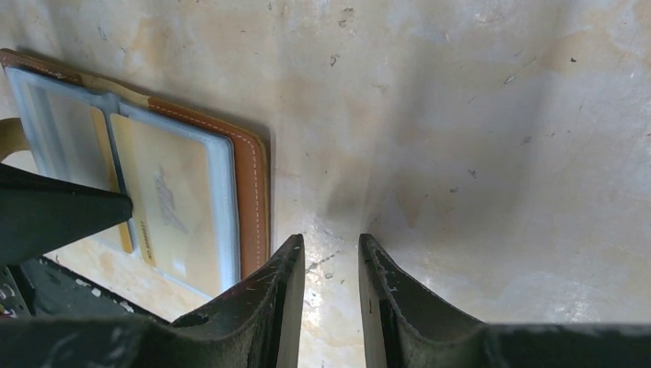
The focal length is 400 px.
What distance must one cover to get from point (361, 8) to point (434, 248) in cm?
8.1

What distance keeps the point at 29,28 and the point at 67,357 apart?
0.714ft

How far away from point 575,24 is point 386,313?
7.9cm

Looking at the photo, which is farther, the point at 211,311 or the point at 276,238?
the point at 276,238

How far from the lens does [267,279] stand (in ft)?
0.32

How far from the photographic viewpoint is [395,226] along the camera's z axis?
0.461 ft

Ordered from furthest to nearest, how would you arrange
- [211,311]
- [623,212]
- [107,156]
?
[107,156] → [623,212] → [211,311]

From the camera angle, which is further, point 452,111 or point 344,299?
point 344,299

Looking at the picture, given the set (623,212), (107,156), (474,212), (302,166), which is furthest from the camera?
(107,156)

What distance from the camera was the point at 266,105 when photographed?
14.5 centimetres

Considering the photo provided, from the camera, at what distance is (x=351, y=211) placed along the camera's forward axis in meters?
0.15

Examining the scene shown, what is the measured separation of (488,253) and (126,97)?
158 mm

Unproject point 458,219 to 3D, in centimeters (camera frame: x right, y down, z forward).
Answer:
(4.3, 1.2, 12.7)

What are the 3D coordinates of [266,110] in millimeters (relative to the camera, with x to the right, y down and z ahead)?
(-21, -27, 146)

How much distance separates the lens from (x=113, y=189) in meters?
0.20

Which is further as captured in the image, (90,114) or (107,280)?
(107,280)

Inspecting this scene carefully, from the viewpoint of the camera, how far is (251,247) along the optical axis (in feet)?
0.58

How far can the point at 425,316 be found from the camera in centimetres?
7.6

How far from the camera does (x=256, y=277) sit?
0.329 ft

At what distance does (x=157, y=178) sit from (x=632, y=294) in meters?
0.18

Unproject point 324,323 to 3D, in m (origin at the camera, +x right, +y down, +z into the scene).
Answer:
(0.000, 0.065, 0.184)

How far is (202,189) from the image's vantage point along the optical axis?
0.17 meters

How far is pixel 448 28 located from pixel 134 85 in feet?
0.44
